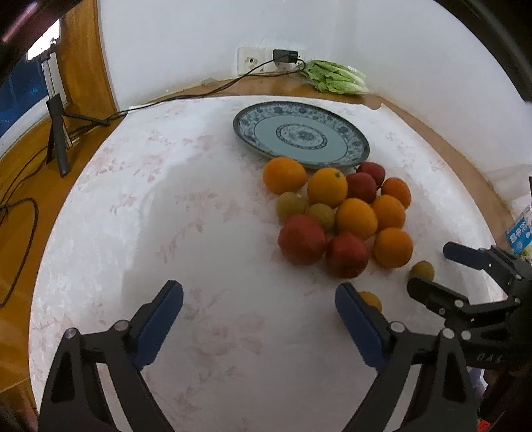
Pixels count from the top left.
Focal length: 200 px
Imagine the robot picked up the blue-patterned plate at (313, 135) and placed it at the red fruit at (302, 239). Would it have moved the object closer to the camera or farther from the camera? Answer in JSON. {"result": "closer"}
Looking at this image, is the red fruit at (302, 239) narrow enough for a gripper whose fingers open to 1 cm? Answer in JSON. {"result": false}
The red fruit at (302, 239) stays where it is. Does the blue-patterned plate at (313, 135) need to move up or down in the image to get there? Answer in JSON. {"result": "down"}
